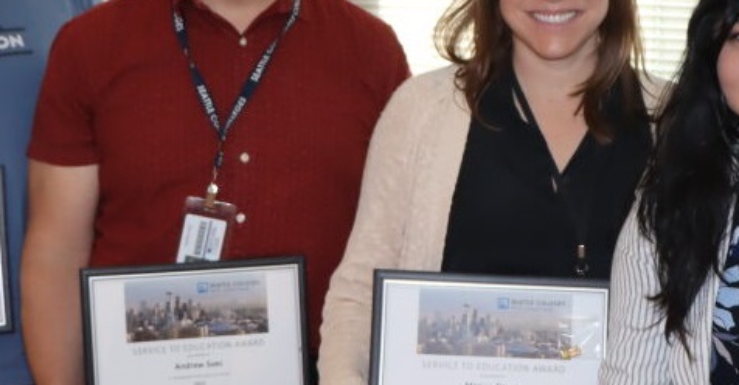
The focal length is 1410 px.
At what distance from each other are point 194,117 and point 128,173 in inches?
6.3

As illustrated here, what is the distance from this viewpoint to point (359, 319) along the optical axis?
2.44 meters

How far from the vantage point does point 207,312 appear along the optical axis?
8.21ft

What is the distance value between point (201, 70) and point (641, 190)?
3.01 feet

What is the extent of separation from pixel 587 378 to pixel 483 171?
0.39 meters

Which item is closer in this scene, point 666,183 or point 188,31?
point 666,183

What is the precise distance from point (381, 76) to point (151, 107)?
44 cm

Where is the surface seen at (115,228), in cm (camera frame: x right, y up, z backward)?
(-47, -7, -269)

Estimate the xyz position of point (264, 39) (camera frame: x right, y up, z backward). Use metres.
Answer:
(-0.20, 0.29, -2.69)

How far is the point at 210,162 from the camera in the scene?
103 inches

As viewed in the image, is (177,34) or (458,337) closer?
(458,337)

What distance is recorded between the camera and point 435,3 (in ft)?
13.0

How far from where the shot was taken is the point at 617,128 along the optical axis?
236 centimetres

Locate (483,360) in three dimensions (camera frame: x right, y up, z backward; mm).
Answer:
(183, -270, -2264)

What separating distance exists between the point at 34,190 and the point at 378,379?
849mm

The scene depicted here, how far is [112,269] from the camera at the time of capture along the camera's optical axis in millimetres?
2501

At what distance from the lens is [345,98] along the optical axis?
2.68m

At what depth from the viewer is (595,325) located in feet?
7.28

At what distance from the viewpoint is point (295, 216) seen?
262cm

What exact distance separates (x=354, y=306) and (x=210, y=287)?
0.84 ft

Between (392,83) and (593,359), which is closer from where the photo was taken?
(593,359)
